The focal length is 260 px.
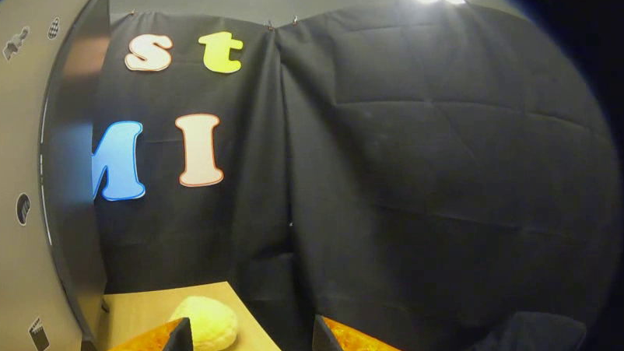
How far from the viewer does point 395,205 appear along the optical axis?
0.764 meters

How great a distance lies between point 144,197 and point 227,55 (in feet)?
2.559

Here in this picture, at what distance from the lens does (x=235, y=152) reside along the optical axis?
3.181 feet

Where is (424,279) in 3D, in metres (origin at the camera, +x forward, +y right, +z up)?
(0.687, 0.387, -0.349)

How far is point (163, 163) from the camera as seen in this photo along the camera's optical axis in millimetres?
755

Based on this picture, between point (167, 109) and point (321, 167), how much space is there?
0.613m

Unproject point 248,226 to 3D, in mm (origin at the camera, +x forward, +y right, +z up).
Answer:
(942, -249, -230)

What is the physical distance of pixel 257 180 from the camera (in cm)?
97.7

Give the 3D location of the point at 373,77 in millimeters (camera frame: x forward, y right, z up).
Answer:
(815, 237, 400)

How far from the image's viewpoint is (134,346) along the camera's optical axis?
68mm

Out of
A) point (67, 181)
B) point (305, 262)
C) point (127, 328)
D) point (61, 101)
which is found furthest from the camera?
point (305, 262)

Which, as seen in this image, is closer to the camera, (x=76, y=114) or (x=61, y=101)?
(x=61, y=101)

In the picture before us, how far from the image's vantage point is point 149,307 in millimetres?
530

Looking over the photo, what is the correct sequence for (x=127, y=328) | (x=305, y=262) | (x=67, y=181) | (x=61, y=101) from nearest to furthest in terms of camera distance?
(x=61, y=101), (x=67, y=181), (x=127, y=328), (x=305, y=262)

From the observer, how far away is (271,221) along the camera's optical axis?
3.115 ft

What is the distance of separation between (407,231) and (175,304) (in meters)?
0.779

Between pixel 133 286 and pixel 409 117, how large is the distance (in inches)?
45.07

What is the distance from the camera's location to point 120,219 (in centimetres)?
61.6

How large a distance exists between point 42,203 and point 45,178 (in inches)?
1.69

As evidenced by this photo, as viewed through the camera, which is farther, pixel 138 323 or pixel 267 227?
pixel 267 227

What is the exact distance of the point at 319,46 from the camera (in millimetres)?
943

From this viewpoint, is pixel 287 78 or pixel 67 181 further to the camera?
pixel 287 78

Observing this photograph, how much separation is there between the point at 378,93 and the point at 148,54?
853mm
